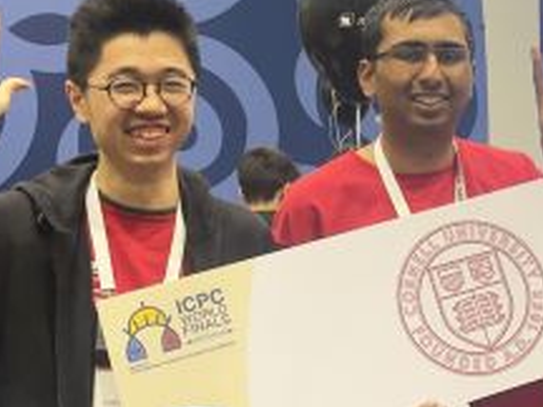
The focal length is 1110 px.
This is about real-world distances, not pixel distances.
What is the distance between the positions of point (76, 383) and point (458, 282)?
50 cm

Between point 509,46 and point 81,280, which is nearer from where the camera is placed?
point 81,280

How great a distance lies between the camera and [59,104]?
21.7 feet

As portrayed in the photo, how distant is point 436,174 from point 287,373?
392mm

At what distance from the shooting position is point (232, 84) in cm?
661

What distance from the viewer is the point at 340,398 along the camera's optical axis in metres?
1.41

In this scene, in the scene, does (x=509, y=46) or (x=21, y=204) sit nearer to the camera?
(x=21, y=204)

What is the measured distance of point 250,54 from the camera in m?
6.61

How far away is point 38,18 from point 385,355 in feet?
18.1

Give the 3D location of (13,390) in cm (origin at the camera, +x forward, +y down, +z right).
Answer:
(138, 22, -30)

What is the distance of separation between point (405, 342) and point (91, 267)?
41 cm

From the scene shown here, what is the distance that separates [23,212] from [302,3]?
6.21 ft

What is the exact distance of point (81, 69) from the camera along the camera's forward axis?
4.85 ft

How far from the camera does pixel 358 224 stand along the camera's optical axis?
1.57 metres

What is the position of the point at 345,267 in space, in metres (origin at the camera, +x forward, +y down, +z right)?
(1.44, 0.08, 0.10)

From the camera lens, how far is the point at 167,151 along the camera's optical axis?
4.74 ft

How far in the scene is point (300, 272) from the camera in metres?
1.42

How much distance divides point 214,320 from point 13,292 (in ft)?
0.80

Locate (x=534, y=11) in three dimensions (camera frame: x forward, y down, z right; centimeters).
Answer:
(640, -113, 153)

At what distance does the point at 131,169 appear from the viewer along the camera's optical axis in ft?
4.79
